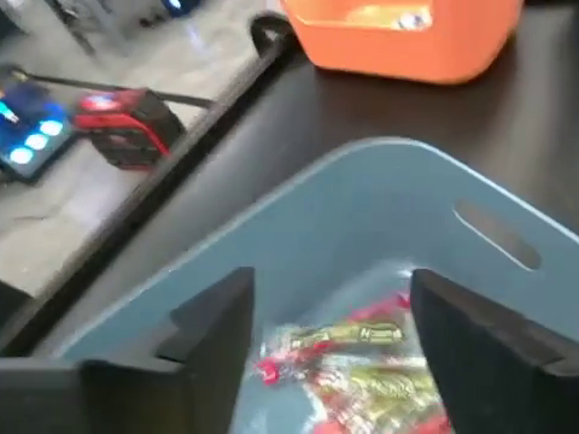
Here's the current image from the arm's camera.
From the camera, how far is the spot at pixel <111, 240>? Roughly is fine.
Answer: The spot at pixel <111, 240> sits about 46 centimetres away.
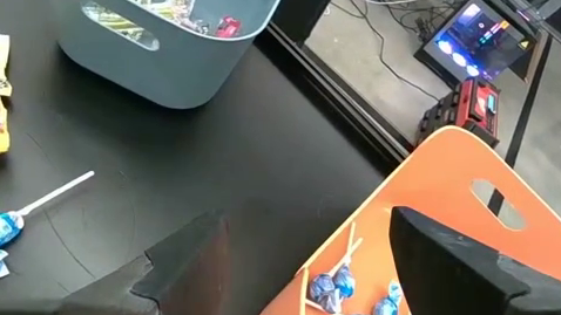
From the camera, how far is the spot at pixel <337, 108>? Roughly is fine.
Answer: The spot at pixel <337, 108> sits about 46 centimetres away.
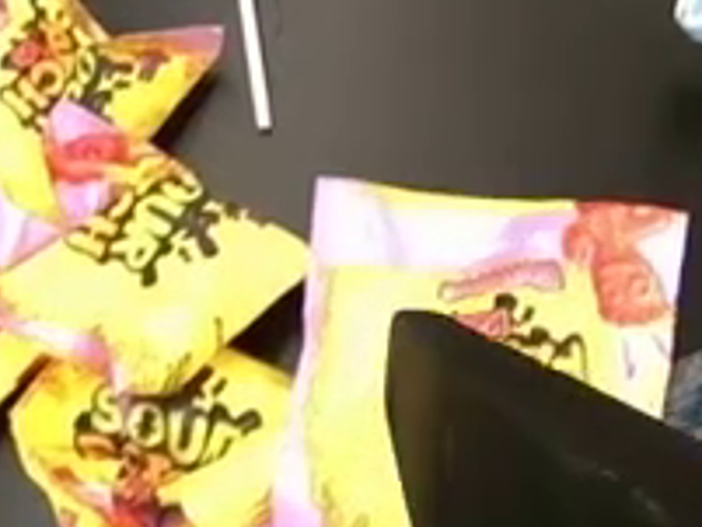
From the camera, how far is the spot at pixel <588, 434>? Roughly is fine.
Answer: The spot at pixel <588, 434> sits about 8 centimetres away.
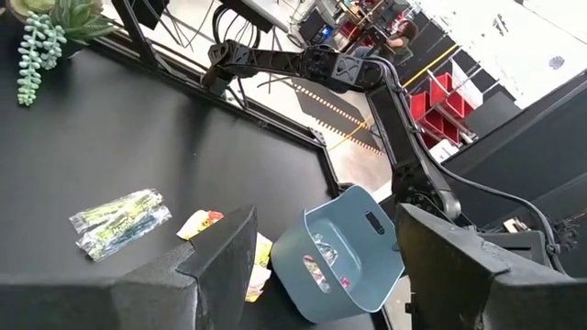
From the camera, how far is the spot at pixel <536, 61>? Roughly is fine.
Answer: The spot at pixel <536, 61> sits about 342 centimetres away.
